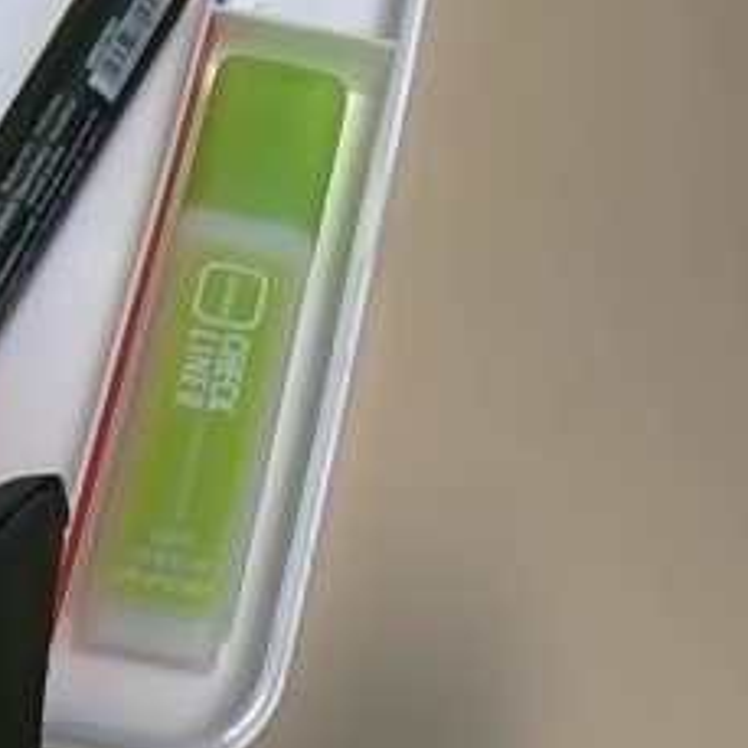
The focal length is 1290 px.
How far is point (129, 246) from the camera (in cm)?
23.9
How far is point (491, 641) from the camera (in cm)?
22.2
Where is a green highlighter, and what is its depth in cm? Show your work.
Location: (191, 445)
Opposite edges: (145, 346), (285, 377)
Size in the image = sqrt((285 - 145)^2 + (377 - 346)^2) = 143 px
True size: about 2.5 cm
Distance = focal length * true size / size in the image = 1290 * 2.5 / 143 = 22.6 cm
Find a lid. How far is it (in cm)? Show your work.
Location: (272, 125)
Opposite edges: (203, 126), (334, 156)
Size in the image = sqrt((334 - 203)^2 + (156 - 126)^2) = 134 px
True size: about 2.5 cm
Distance = focal length * true size / size in the image = 1290 * 2.5 / 134 = 24.1 cm
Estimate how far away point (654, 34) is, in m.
0.28
